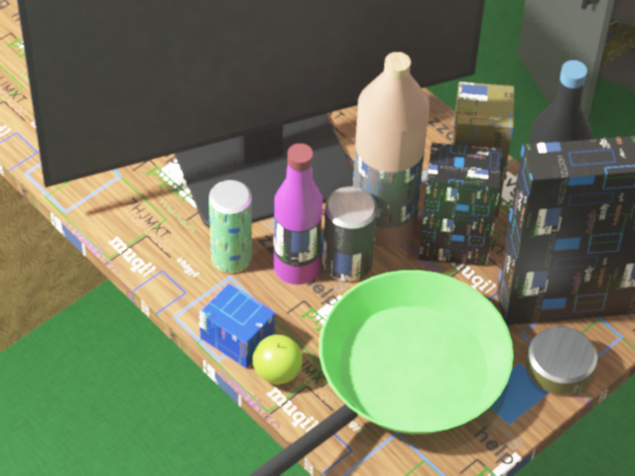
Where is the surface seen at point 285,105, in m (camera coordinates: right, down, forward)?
(-0.042, -0.174, 2.408)

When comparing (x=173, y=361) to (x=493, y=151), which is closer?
(x=493, y=151)

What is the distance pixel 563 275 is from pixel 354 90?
1.262ft

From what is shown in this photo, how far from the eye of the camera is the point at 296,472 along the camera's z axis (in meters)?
3.295

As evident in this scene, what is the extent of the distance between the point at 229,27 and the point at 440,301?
1.455 ft

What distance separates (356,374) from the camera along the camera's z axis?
2299 mm

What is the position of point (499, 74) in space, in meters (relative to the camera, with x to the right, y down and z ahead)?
(0.386, -0.346, 3.890)

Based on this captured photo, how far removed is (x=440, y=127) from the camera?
2.555 metres

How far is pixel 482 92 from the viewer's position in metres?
2.347

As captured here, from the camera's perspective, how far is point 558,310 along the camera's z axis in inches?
92.21

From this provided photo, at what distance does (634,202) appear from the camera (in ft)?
7.143

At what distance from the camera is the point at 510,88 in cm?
235.3

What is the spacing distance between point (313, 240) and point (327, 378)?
0.185 metres

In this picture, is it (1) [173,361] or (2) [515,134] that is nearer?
(1) [173,361]

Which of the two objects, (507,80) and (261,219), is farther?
(507,80)

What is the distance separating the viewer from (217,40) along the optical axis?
2.264m

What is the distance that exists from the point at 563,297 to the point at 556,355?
0.079m

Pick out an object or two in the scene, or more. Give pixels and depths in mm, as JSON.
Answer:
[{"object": "bottle", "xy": [298, 220], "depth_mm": 2277}]
